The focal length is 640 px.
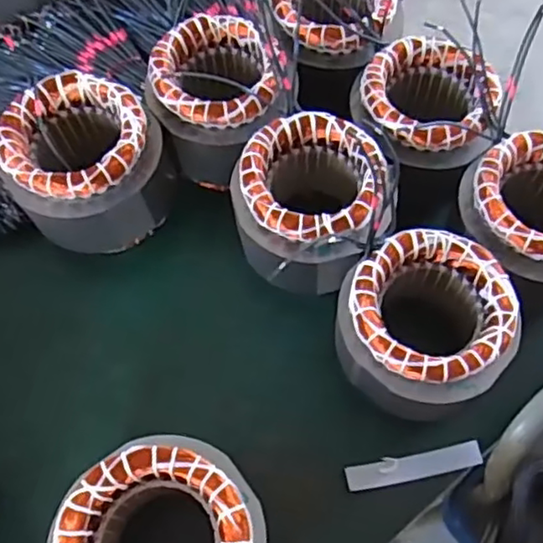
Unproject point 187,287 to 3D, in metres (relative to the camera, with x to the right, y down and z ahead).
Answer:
(-0.086, 0.016, 0.658)

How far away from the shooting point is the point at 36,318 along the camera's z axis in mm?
664

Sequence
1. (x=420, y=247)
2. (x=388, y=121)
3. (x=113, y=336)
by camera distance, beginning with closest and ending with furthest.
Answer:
(x=420, y=247)
(x=388, y=121)
(x=113, y=336)

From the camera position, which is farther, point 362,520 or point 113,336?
point 113,336

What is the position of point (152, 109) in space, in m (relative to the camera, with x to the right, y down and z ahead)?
(-0.118, -0.161, 0.632)

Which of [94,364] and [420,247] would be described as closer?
[420,247]

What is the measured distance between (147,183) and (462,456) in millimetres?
383

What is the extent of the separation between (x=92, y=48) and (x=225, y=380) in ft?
1.37

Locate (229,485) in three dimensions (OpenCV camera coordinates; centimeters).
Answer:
(-3.0, 15.1, 45.8)

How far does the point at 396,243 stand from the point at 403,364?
10.3 centimetres

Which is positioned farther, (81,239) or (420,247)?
(81,239)

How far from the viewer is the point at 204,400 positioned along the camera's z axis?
615 millimetres

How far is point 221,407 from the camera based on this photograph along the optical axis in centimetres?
61.3

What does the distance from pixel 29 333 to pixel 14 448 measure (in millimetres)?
115

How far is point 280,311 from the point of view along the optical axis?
0.64 meters

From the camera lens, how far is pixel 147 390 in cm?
61.8

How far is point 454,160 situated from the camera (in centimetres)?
61.3

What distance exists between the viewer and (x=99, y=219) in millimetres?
615

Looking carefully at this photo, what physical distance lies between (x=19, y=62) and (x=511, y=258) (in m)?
0.59

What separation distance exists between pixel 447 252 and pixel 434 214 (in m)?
0.19

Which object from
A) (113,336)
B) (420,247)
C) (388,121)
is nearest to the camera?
(420,247)

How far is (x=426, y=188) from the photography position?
71.4cm

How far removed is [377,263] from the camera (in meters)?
0.52
